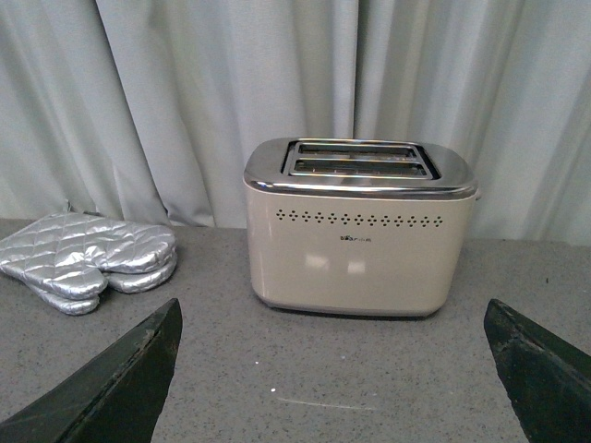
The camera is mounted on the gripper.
- finger-to-toaster gap: 28.7 cm.
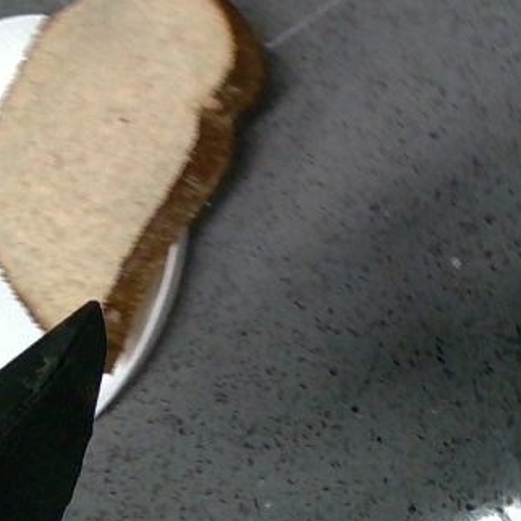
- finger-to-bread gap: 15.5 cm.
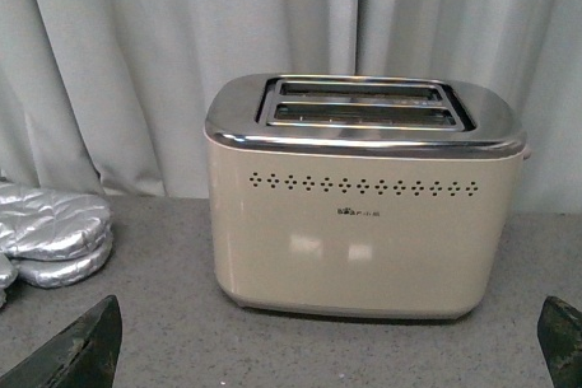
- finger-to-toaster gap: 28.7 cm.
